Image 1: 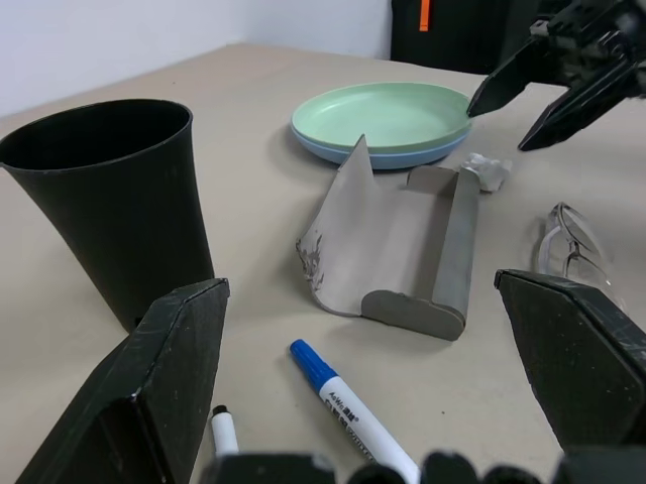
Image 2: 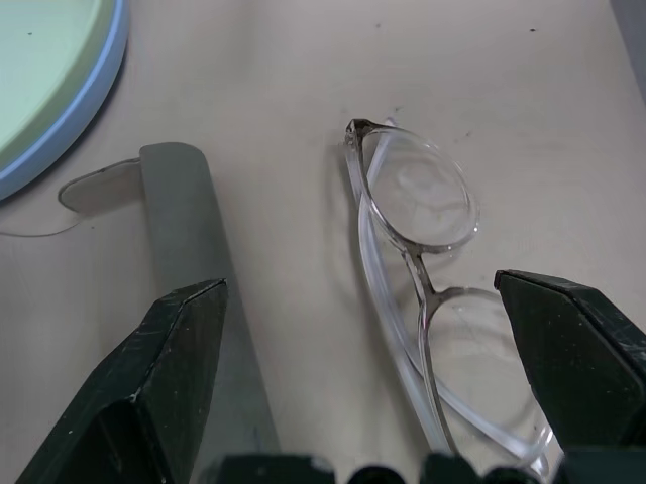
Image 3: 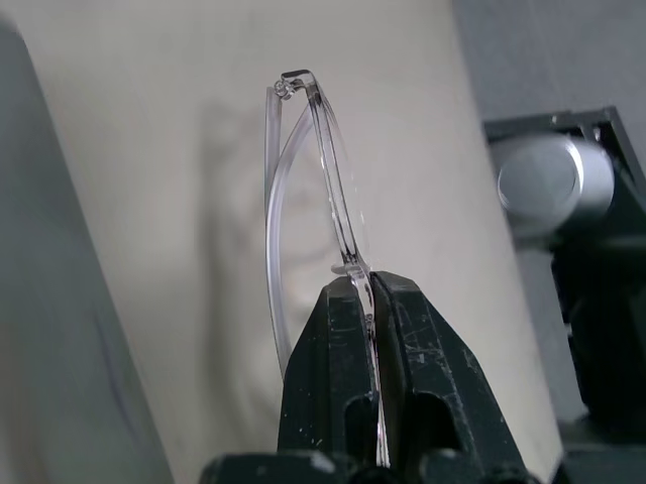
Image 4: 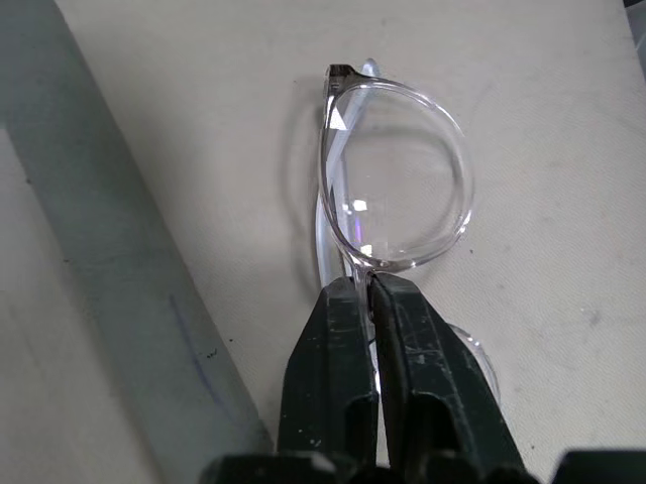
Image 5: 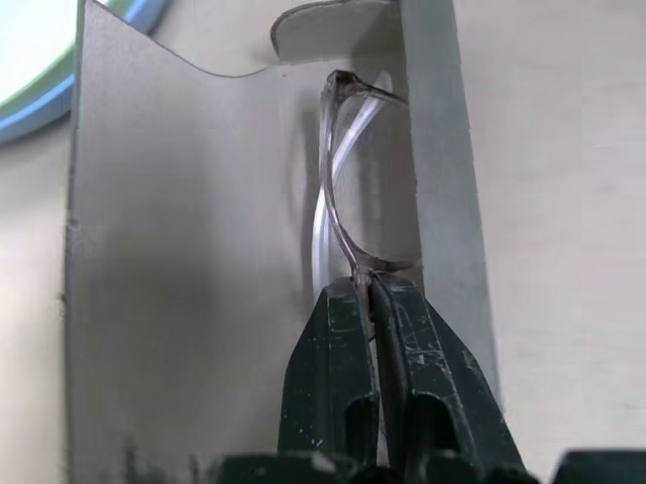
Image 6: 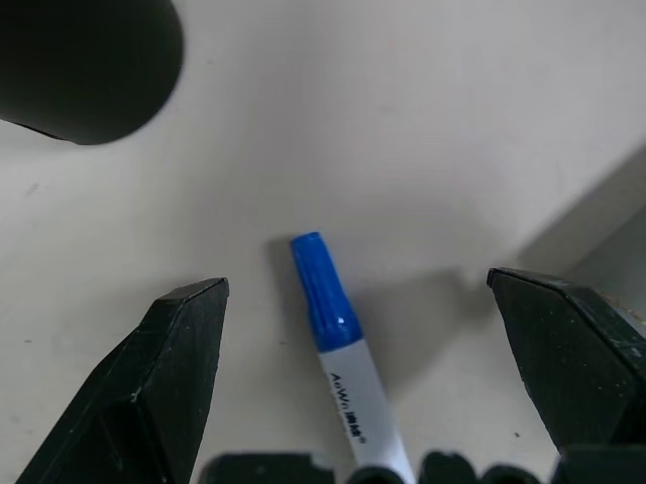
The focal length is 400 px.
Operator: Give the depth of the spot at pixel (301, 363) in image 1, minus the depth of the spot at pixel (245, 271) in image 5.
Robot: 8.5 centimetres
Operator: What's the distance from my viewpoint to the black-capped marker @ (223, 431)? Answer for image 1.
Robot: 19.2 centimetres
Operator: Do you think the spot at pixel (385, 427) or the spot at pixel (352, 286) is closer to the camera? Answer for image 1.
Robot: the spot at pixel (385, 427)
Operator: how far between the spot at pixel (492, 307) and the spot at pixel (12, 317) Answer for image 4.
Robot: 16.2 centimetres
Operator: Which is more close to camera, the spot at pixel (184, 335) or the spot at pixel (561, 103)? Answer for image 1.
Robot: the spot at pixel (184, 335)
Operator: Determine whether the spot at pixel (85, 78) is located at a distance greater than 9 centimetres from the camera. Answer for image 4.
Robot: yes
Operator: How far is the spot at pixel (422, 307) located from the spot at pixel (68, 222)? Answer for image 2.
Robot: 15.3 centimetres
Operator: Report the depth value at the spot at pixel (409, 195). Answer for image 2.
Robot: 16.4 centimetres
